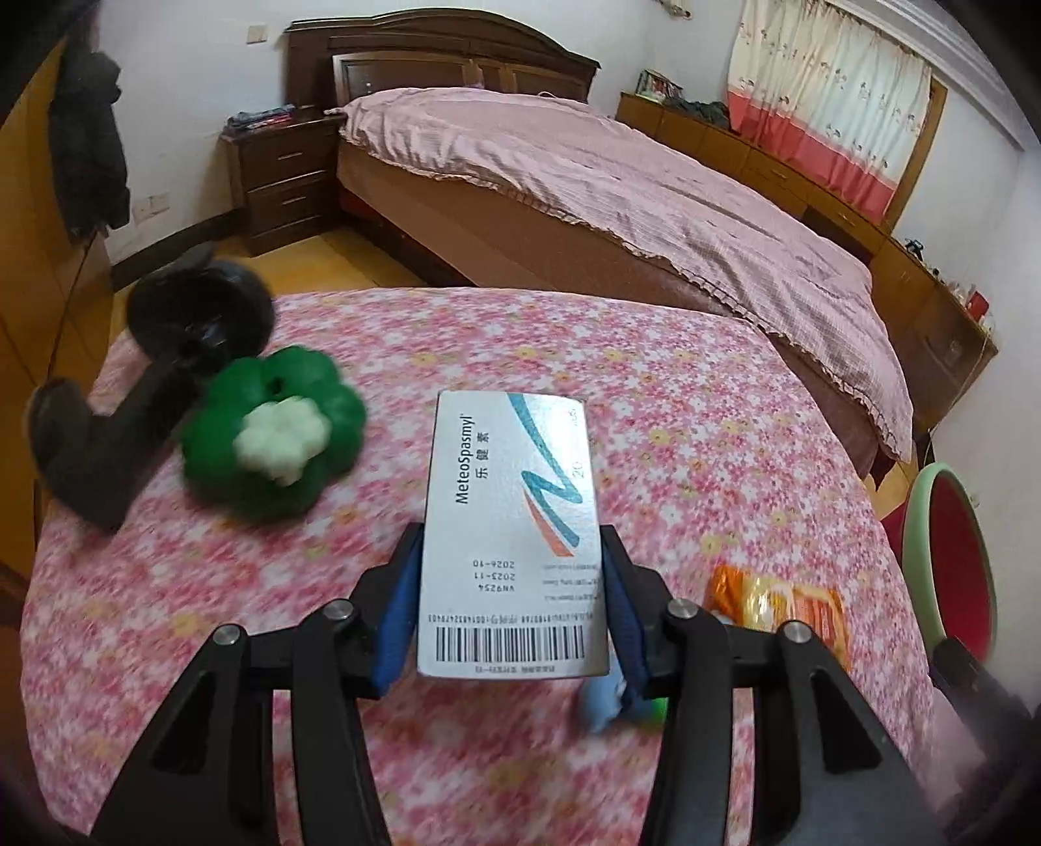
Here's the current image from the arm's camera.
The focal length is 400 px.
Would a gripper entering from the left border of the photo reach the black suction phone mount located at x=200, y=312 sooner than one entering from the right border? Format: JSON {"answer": "yes"}
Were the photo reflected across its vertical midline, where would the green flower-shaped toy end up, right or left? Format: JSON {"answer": "right"}
